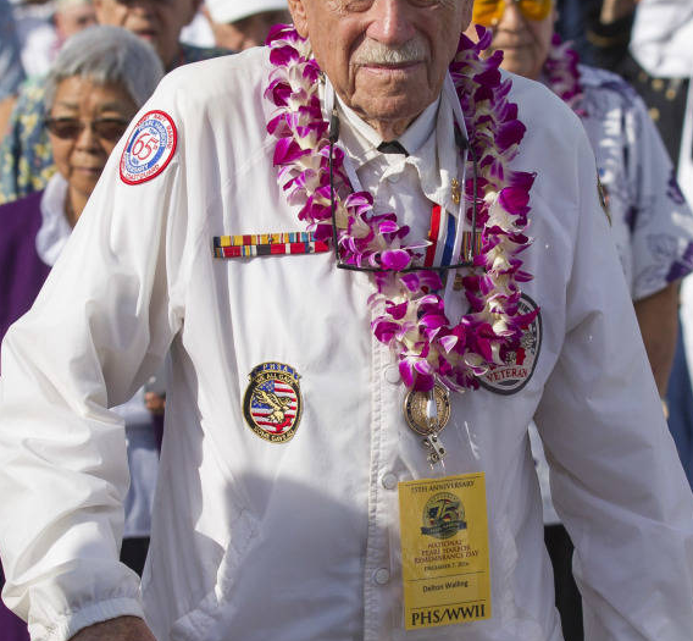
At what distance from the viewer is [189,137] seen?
2646mm

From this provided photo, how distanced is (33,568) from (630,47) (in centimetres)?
520

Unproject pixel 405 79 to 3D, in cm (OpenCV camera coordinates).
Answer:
(8, -34, 262)

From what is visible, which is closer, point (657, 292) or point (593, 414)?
point (593, 414)

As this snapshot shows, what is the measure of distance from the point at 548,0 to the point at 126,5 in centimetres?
177

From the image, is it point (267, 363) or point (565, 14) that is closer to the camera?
point (267, 363)

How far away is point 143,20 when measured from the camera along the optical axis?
18.1 ft

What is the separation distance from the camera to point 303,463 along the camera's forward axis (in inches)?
100

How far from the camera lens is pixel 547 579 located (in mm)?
2806

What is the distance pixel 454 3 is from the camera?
267cm

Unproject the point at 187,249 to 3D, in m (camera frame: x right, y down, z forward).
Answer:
(-0.23, -0.10, 2.60)

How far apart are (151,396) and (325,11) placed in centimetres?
130

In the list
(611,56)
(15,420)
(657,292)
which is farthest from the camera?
(611,56)

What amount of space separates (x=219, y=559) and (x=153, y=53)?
1.85 metres

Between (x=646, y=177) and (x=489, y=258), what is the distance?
146cm

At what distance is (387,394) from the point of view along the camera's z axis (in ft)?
8.45

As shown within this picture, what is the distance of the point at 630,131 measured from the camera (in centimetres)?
409

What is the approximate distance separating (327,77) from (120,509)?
0.70 metres

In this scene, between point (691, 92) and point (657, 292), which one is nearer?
point (657, 292)

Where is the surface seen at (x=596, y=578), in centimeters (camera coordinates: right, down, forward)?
(37, 39, 276)

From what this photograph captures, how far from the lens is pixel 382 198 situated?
269 cm

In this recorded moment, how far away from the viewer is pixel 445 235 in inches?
106

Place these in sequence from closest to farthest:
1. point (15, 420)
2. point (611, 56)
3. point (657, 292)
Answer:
point (15, 420)
point (657, 292)
point (611, 56)
